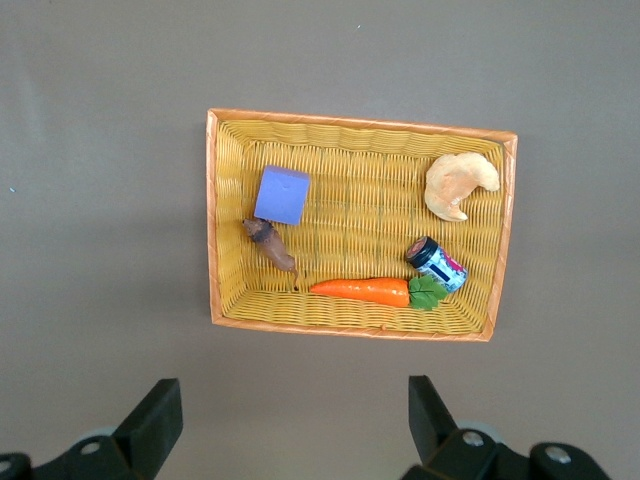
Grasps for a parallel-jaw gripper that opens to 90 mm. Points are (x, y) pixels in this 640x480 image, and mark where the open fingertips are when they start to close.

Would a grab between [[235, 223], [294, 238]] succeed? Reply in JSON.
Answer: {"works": true}

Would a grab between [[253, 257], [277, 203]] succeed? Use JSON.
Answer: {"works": false, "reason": "finger_hits_object"}

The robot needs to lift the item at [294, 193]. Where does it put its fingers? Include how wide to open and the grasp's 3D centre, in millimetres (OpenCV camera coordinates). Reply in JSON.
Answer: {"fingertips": [[240, 213], [306, 225]], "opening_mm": 90, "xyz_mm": [-65, -30, 520]}

